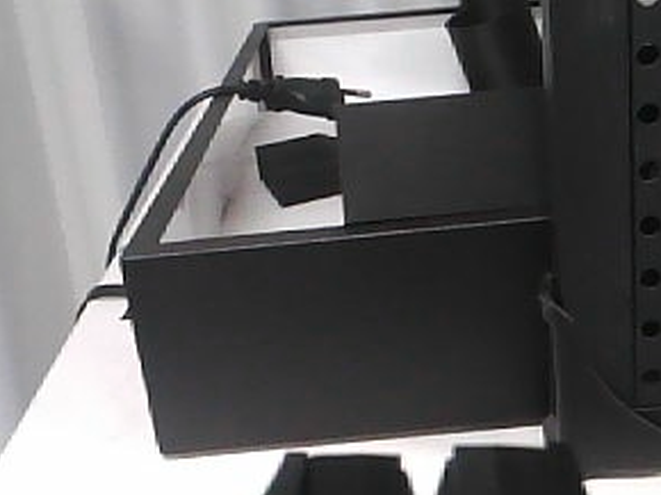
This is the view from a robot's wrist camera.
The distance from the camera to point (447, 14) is 71 cm.
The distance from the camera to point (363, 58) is 68 cm.
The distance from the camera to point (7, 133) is 108 cm.
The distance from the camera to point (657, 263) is 31 cm.
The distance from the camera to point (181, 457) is 38 cm.
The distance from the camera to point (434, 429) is 37 cm.
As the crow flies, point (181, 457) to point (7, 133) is 77 cm.
